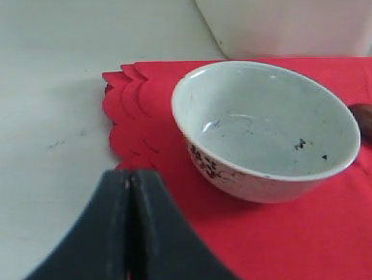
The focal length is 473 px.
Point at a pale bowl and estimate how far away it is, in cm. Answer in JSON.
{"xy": [265, 129], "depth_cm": 39.6}
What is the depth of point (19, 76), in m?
0.447
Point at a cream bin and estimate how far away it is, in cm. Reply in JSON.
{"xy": [286, 3], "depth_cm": 41.7}
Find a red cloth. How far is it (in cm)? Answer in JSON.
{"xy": [324, 255], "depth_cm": 30.3}
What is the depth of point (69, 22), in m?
0.534
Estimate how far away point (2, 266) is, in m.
0.290
